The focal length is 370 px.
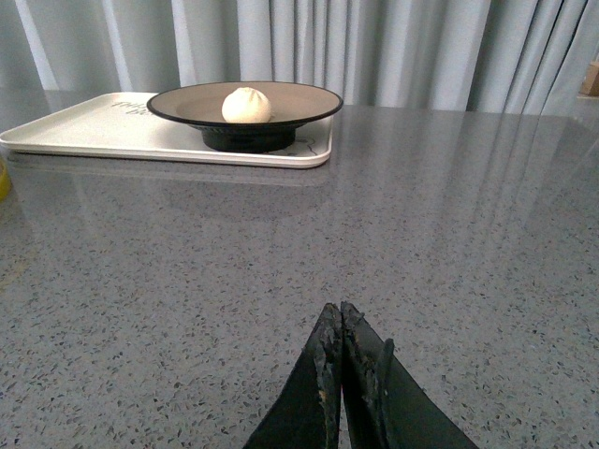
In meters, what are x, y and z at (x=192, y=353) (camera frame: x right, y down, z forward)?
(-0.053, 0.061, 0.182)

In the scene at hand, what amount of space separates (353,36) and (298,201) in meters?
0.40

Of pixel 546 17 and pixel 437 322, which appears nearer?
pixel 437 322

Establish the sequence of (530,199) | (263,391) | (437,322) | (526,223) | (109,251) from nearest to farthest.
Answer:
(263,391) → (437,322) → (109,251) → (526,223) → (530,199)

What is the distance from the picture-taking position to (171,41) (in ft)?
2.14

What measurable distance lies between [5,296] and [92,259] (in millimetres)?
50

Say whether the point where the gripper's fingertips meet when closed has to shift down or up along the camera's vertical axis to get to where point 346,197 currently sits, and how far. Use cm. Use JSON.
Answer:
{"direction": "up", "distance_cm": 5.1}

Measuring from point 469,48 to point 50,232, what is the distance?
2.071 ft

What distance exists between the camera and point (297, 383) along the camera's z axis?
2.74 inches

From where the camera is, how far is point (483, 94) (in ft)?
2.12

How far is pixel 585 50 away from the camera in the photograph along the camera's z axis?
574mm

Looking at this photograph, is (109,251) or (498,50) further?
(498,50)

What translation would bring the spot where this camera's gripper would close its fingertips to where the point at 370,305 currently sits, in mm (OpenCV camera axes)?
(33, 22, 115)

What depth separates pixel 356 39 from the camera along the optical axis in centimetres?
59.8

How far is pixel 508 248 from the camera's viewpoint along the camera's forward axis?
27.0 centimetres

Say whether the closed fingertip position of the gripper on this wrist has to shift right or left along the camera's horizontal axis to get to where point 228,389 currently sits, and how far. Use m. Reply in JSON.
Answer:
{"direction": "left", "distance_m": 0.040}

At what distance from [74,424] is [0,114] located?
2.038 ft

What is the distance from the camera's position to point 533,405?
0.531ft

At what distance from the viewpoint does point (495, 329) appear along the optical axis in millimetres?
200

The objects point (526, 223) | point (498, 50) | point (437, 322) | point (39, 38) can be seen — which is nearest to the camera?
point (437, 322)

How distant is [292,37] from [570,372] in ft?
1.93

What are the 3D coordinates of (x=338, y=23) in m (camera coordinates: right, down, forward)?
(0.061, -0.325, 0.585)

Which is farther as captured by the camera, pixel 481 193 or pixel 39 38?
pixel 39 38

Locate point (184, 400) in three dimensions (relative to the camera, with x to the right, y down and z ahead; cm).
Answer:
(-5.0, 7.4, 16.0)

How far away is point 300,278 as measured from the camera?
0.23 m

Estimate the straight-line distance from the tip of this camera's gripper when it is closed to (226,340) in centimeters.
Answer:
10.6

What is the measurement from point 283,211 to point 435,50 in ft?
1.64
